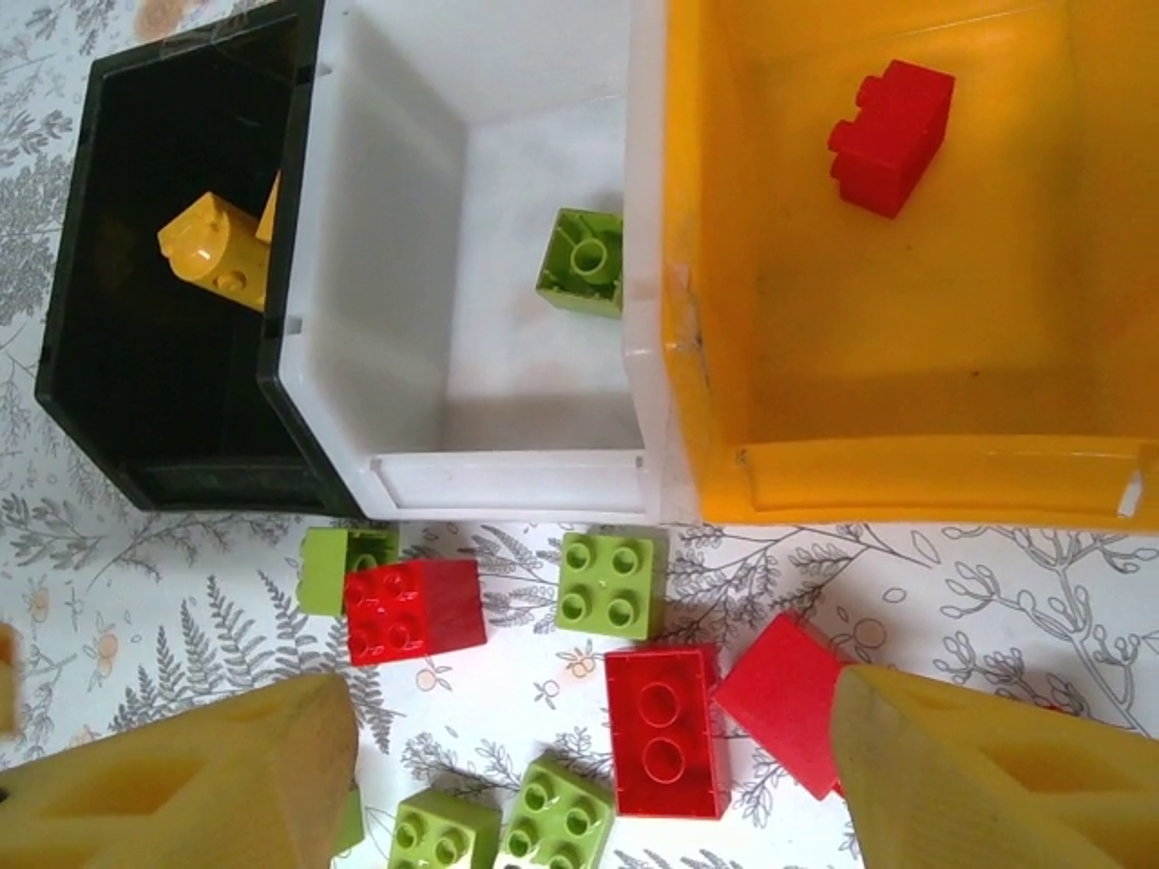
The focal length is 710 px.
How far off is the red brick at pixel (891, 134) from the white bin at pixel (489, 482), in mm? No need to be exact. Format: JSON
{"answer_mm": 159}
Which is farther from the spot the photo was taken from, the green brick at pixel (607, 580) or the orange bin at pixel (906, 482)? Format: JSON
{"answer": "green brick"}
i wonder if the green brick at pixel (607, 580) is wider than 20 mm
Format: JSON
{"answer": true}
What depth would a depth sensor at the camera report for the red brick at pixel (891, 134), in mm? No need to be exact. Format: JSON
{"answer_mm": 203}
